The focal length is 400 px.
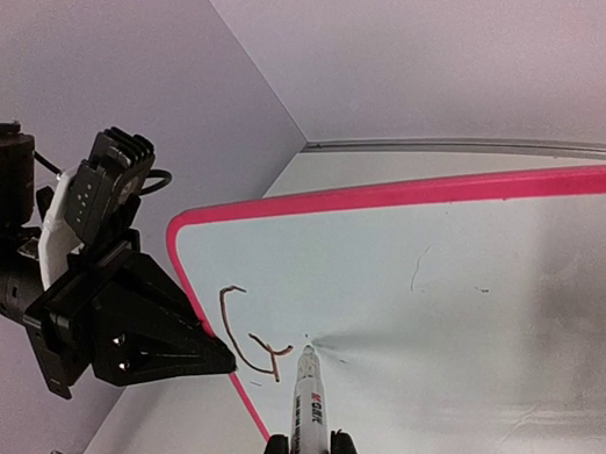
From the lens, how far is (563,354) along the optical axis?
0.336 feet

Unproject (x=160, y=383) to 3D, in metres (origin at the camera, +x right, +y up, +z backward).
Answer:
(-0.209, -0.227, -0.529)

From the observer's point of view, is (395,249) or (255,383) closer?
(395,249)

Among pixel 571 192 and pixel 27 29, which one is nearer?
pixel 571 192

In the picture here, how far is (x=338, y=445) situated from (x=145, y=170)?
15.3 cm

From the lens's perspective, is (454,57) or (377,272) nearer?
(377,272)

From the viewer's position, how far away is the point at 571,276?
9.1 cm

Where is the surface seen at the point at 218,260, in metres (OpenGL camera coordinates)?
(-0.037, -0.014, -0.171)

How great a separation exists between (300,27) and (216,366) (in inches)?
20.97

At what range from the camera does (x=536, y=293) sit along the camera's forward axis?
0.100 m

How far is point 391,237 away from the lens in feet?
0.385

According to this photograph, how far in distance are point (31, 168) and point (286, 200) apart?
7.38 inches

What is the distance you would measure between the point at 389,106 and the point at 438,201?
21.28 inches

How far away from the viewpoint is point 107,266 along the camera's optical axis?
208mm

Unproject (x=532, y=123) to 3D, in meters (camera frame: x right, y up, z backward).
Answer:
(0.303, 0.141, -0.461)

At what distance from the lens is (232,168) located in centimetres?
69.9

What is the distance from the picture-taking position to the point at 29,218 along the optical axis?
22.0 centimetres

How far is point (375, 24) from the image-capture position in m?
0.493

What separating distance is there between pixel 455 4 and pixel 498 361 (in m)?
0.436

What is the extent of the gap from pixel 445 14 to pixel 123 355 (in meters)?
0.481

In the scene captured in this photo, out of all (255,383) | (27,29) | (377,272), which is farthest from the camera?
(27,29)

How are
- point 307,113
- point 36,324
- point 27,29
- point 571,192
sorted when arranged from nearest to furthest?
point 571,192 < point 36,324 < point 27,29 < point 307,113

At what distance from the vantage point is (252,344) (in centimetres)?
18.7
